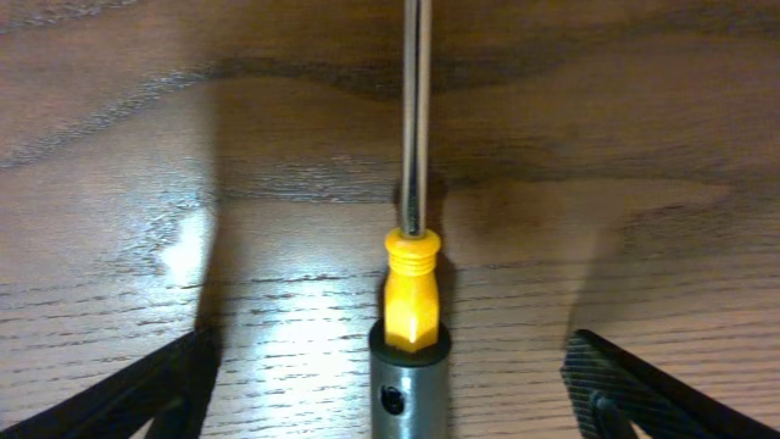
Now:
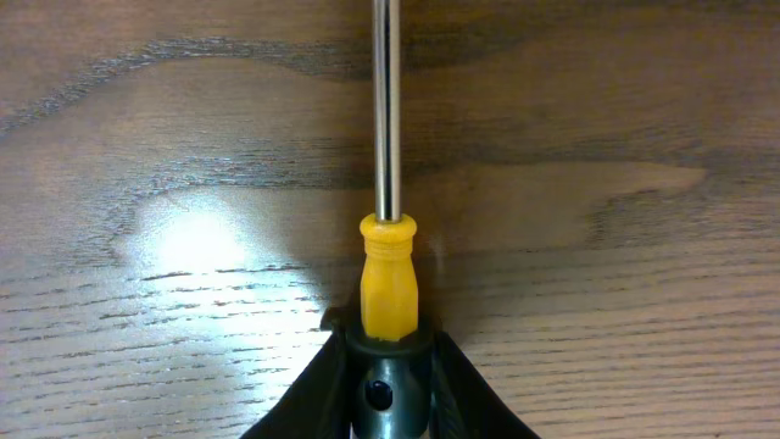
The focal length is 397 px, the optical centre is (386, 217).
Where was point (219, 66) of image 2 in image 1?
[267, 85]
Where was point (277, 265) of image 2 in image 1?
[312, 275]
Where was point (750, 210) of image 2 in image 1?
[773, 226]
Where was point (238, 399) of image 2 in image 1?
[268, 403]
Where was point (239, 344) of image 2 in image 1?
[272, 351]
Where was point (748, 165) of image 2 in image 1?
[773, 183]
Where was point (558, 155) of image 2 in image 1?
[590, 172]
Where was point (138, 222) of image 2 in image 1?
[180, 233]
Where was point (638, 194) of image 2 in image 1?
[664, 210]
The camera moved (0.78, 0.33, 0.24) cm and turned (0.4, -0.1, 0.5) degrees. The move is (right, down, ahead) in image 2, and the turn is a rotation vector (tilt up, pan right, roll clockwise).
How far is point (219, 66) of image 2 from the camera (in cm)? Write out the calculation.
Match in image 1: (267, 85)
Lens distortion: small
With the camera's turn undone = (267, 85) rotated by (-0.4, 0.1, -0.5) degrees = (267, 89)
Shift in x = 267 - 219 = 48 px
Pixels from centre = 267 - 386 = -119 px
Depth = (focal length · move right - pixels from centre · move ahead) / shift = (397 · 0.78 - (-119) · 0.24) / 48 = (309.66 - (-28.56)) / 48 = 338.22 / 48 = 7.0 cm
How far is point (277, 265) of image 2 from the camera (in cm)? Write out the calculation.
Match in image 1: (312, 275)
Lens distortion: small
With the camera's turn undone = (312, 275) rotated by (-0.4, 0.1, -0.5) degrees = (313, 278)
Shift in x = 313 - 277 = 36 px
Pixels from centre = 313 - 386 = -73 px
Depth = (focal length · move right - pixels from centre · move ahead) / shift = (397 · 0.78 - (-73) · 0.24) / 36 = (309.66 - (-17.52)) / 36 = 327.18 / 36 = 9.1 cm
